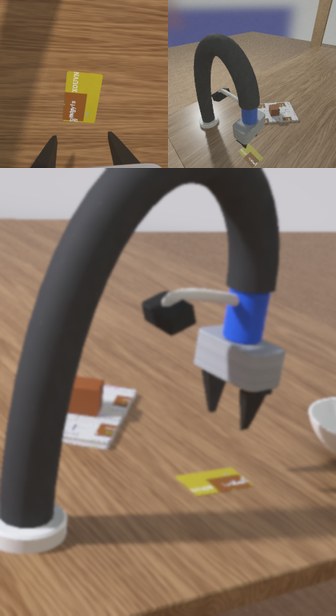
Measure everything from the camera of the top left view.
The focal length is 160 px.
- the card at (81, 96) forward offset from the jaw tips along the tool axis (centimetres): 9
